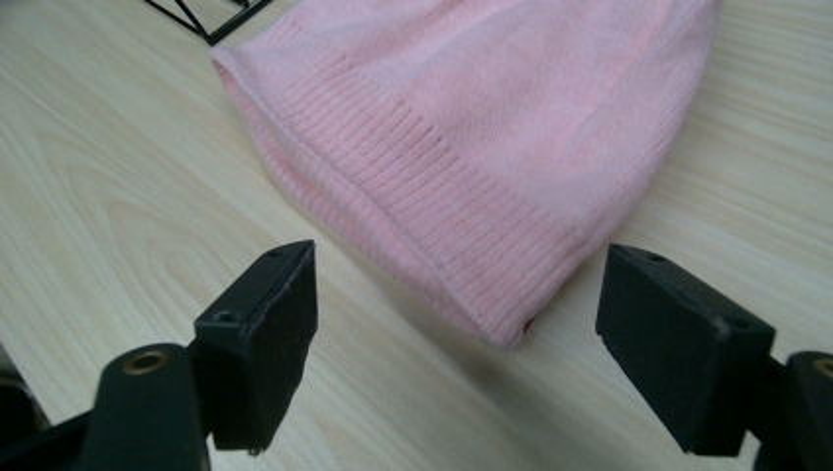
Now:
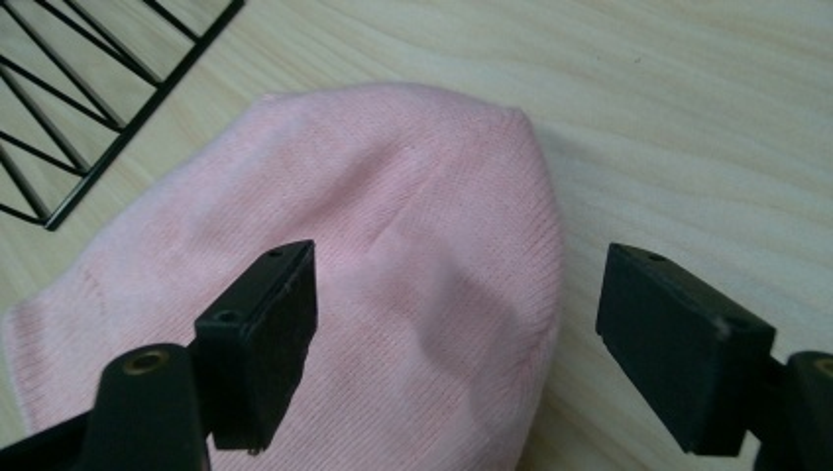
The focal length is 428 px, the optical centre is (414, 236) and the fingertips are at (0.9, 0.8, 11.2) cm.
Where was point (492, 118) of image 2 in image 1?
out of view
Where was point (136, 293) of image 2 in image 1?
[347, 21]
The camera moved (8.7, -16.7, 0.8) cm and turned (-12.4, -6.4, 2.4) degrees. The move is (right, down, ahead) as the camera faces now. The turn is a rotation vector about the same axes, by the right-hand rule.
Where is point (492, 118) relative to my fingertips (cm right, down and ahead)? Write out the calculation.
Match in image 1: out of view, so can't triangulate
Estimated depth ≈ 12.8 cm
Right of the camera = (x - centre x) · depth / focal length = (492 - 414) · 12.8 / 428 = 2.3 cm
Down from the camera = (y - centre y) · depth / focal length = (118 - 236) · 12.8 / 428 = -3.5 cm
Offset = (right, down, depth) - fingertips = (2.3, -3.5, 12.8) - (0.9, 0.8, 11.2) = (1.4, -4.3, 1.6) cm
Is that point where the fingertips would close? no
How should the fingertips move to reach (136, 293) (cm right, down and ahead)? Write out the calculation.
Match in image 1: (347, 21)
Lens distortion: small
Without the rotation = (347, 21) rotated by (12.4, 6.4, -2.4) degrees = (377, -105)
Shift in y = -105 - 293 = -398 px
Pixels from centre = -105 - 236 = -341 px
Depth = (focal length · move down - pixels from centre · move ahead) / shift = (428 · (-16.7) - (-341) · 0.8) / (-398) = (-7147.6 - (-272.8)) / (-398) = -6874.8 / (-398) = 17.3 cm
Right of the camera ≈ -11.4 cm
Down from the camera ≈ 2.3 cm
Offset = (right, down, depth) - fingertips = (-11.4, 2.3, 17.3) - (0.9, 0.8, 11.2) = (-12.3, 1.5, 6.1) cm
Is that point where the fingertips would close? no
